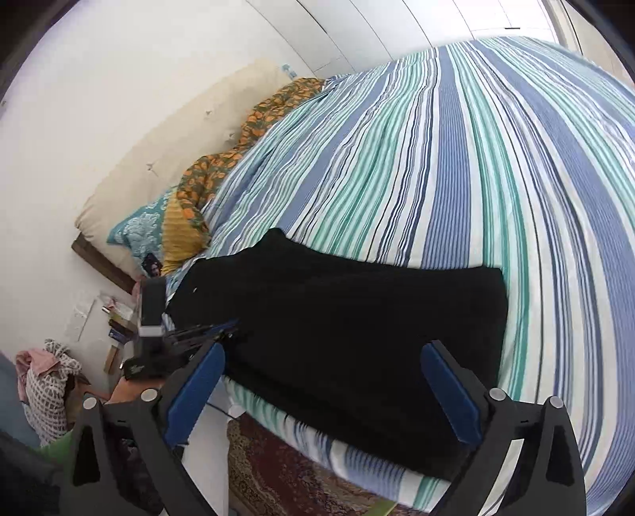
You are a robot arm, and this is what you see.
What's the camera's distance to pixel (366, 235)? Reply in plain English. It's 325 millimetres away.
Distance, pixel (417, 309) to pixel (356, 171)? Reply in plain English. It's about 334 millimetres.
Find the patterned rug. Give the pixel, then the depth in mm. (278, 476), 600 millimetres
